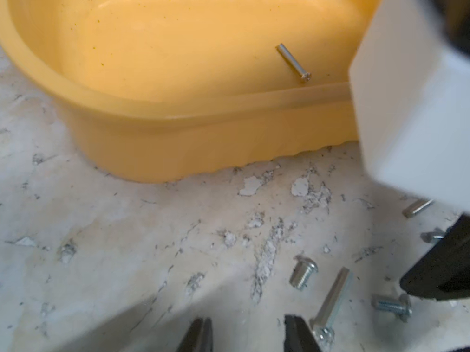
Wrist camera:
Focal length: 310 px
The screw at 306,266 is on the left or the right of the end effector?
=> right
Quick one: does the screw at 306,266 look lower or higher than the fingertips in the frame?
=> higher
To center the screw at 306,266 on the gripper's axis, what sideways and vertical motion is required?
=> right by 2.4 cm and down by 2.2 cm
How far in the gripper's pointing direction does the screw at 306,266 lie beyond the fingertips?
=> 4.6 cm
